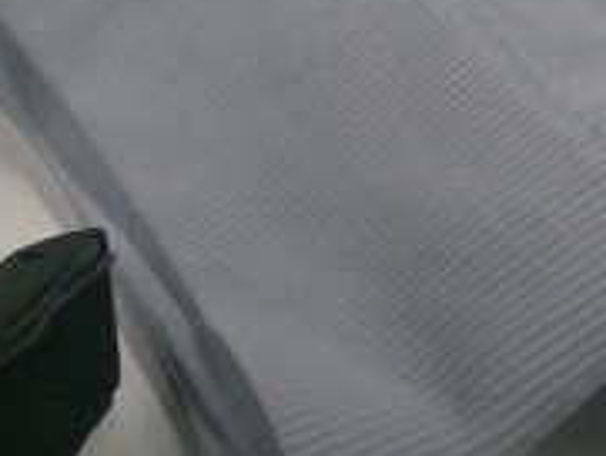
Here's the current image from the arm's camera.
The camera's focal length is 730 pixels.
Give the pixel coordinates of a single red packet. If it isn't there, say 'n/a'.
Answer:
n/a
Locate the garment and estimate the distance from the camera (centimetres). If it isn't there, say 'n/a'.
Answer:
446,68, 8.8 centimetres
